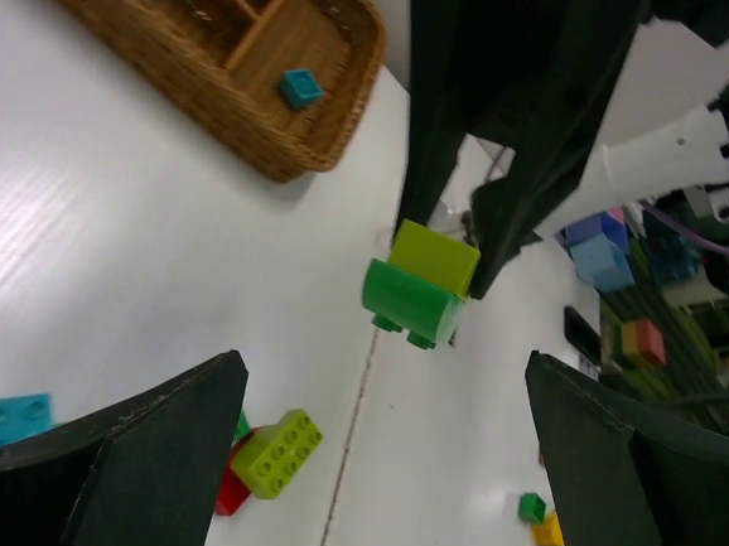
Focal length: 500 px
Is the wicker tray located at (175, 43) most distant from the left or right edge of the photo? Right
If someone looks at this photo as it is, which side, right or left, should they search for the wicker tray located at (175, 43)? Left
